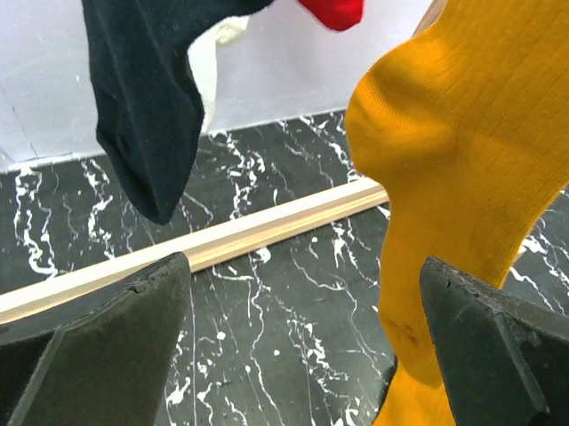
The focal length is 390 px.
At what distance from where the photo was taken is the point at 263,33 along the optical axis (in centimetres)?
43.6

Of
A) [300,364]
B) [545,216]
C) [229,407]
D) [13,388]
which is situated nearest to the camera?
[13,388]

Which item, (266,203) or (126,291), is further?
(266,203)

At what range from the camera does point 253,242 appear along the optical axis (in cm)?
37.4

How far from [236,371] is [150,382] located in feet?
0.688

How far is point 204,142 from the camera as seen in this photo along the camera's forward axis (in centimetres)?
48.4

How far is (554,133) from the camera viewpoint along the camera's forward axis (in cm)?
11.1

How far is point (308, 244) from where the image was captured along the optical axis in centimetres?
39.9

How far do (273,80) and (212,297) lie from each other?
0.282 m

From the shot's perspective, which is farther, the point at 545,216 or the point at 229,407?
the point at 545,216

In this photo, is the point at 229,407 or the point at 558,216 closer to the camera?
the point at 229,407

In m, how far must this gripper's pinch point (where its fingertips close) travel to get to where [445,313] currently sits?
0.055

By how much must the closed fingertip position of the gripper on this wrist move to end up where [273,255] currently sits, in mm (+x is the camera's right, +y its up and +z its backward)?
(-18, -23, -236)

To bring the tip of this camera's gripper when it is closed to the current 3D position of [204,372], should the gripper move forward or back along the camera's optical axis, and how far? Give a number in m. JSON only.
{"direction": "forward", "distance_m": 0.158}

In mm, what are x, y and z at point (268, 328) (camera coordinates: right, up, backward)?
(-13, -101, -335)

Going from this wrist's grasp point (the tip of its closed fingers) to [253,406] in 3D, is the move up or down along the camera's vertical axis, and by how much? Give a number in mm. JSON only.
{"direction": "down", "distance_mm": 129}

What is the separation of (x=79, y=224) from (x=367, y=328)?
0.294 m

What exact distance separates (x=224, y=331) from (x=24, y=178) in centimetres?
27.3

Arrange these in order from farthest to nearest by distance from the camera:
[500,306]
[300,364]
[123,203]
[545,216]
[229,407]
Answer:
[545,216], [123,203], [300,364], [229,407], [500,306]

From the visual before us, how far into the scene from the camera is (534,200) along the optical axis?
0.397 ft

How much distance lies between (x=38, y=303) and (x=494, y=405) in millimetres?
310

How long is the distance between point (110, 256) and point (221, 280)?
10.5cm

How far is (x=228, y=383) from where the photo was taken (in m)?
0.302

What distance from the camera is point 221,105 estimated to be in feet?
1.569

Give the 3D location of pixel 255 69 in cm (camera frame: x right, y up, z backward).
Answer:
(-3.4, 17.1, -46.4)

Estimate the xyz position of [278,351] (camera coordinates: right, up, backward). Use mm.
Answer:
(-4, -117, -323)

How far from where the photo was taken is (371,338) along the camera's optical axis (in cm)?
33.8
